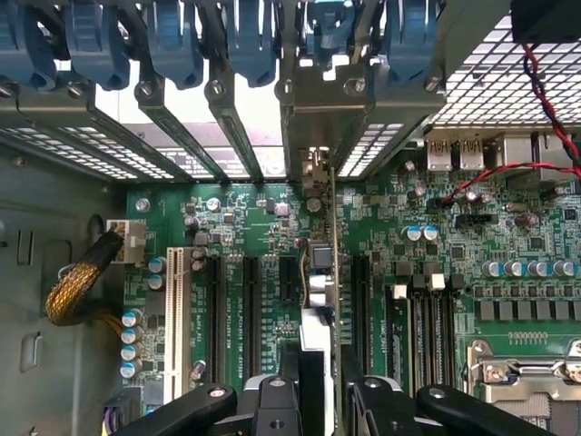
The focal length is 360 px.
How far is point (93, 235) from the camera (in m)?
0.189
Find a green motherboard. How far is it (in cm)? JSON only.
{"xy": [454, 244], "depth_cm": 20.7}
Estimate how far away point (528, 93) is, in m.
0.139
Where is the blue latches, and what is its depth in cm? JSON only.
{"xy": [172, 45], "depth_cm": 8.8}
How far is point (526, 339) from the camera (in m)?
0.200
